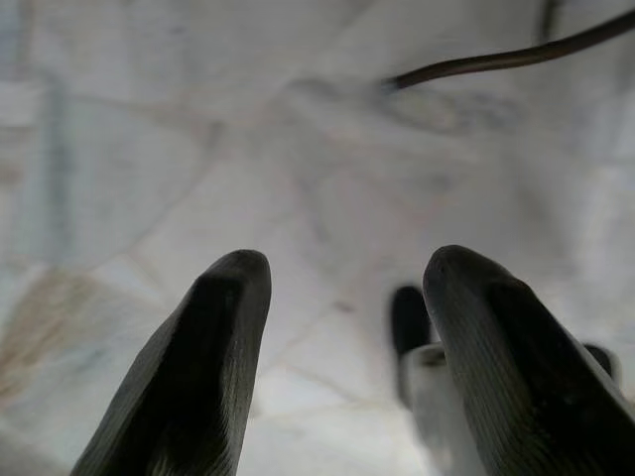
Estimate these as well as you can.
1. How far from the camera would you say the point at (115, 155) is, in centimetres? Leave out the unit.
79.8
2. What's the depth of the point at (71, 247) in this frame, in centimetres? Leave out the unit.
78.8
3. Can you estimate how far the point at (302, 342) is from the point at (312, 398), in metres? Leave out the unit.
0.092
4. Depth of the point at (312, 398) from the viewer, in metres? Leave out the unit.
0.667
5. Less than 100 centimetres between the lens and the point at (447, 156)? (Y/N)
Y.
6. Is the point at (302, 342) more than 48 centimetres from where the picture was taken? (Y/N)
Y.
